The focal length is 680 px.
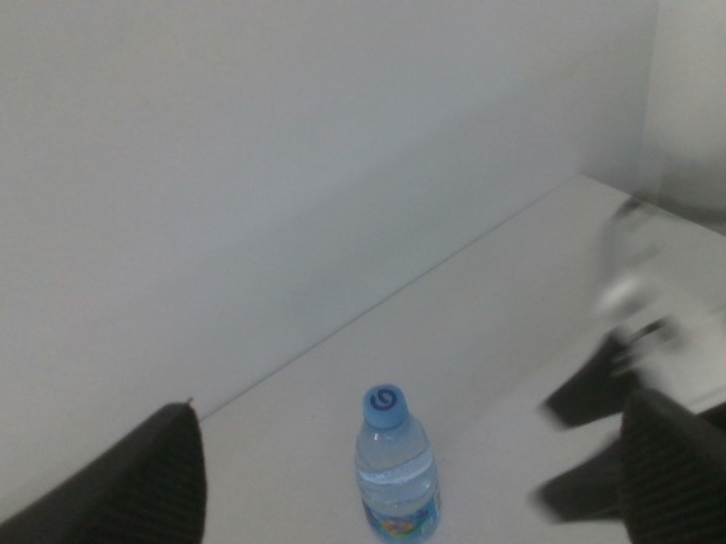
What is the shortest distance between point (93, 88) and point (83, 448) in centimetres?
34.0

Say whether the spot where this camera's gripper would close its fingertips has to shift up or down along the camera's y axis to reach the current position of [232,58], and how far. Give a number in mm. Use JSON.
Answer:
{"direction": "up", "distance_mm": 199}

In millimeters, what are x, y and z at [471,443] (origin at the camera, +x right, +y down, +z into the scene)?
(104, 165, 651)

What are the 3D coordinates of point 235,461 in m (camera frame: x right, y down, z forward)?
(-0.126, 0.188, 0.686)

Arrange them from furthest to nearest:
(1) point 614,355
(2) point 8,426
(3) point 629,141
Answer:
1. (3) point 629,141
2. (2) point 8,426
3. (1) point 614,355

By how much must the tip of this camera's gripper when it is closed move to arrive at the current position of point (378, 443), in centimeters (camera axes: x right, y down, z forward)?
(0.2, 9.6, 38.1)

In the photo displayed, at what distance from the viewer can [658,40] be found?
0.912 meters

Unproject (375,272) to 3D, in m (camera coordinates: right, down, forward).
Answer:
(0.015, 0.001, 0.784)

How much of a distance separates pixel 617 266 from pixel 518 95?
0.231 m

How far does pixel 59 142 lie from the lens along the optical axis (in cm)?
50.4

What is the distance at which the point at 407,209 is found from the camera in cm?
76.4

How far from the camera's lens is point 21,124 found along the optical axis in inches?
18.99

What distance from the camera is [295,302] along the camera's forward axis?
72.9 centimetres

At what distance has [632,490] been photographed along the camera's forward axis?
0.111 meters

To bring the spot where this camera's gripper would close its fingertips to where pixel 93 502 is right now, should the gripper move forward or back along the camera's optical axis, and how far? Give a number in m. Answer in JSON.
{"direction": "back", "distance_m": 0.034}

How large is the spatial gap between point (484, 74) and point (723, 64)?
35.3 cm

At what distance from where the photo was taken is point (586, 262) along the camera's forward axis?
0.810 meters

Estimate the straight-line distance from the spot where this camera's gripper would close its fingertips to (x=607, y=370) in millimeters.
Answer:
307

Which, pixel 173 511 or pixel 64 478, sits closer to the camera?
pixel 173 511

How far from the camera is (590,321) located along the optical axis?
739mm

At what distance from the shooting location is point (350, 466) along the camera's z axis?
65.6 centimetres

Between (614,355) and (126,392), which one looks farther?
(126,392)

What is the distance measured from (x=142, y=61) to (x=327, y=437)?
0.386 metres

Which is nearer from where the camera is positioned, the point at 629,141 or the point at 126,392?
the point at 126,392

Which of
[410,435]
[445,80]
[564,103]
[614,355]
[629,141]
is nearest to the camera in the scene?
[614,355]

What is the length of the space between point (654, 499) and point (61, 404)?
603 millimetres

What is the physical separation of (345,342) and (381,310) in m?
0.062
